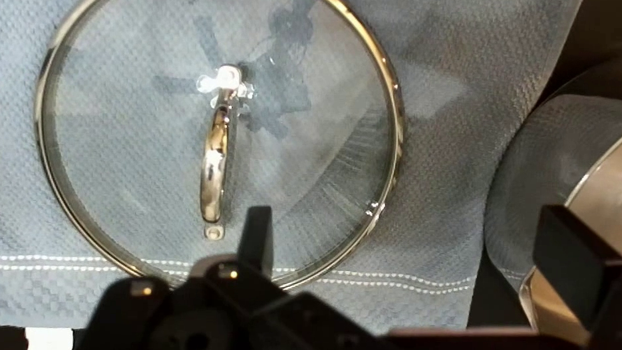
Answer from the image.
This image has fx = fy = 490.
From this vantage point, how far off is the surface at (x=577, y=80) in centimeters?

33.9 cm

Need depth of the surface at (x=370, y=188) from the camera. Measure in centimeters.

36.4 cm

Tell me how far it is between the surface at (x=488, y=0) and the surface at (x=396, y=338). Measure in centimeters.

28.7 cm

